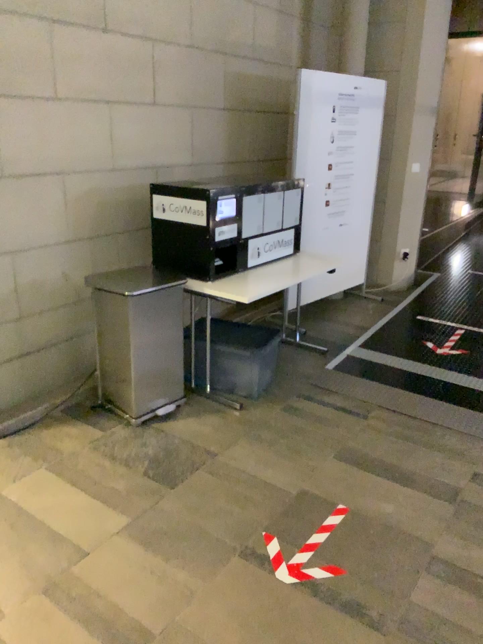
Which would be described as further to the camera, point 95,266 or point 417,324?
point 417,324

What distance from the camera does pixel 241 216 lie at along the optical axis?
321 centimetres

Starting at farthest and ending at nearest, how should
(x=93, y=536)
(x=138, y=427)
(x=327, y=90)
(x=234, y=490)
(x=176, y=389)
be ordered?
(x=327, y=90) → (x=176, y=389) → (x=138, y=427) → (x=234, y=490) → (x=93, y=536)

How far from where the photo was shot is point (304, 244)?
4598mm

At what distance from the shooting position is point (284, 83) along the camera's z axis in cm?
470

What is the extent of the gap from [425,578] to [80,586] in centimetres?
124

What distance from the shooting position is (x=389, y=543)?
83.5 inches

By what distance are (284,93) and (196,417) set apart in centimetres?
311

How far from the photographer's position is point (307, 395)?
3.31m

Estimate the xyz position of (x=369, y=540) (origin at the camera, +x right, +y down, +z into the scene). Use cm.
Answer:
(51, 89, 213)

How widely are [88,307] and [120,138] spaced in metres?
1.08

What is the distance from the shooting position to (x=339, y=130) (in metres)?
4.31

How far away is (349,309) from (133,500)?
294 cm

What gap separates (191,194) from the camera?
120 inches

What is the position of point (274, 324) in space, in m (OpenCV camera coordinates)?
(0.25, 0.07, 4.03)

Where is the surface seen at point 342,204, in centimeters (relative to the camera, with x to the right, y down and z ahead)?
(86, -94, 453)

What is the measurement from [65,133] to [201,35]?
55.5 inches

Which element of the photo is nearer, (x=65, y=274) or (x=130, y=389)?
(x=130, y=389)

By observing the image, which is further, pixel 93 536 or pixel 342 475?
pixel 342 475

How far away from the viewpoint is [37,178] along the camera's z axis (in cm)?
295

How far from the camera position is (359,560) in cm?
203

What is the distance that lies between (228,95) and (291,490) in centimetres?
306

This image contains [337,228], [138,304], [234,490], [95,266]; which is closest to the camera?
[234,490]
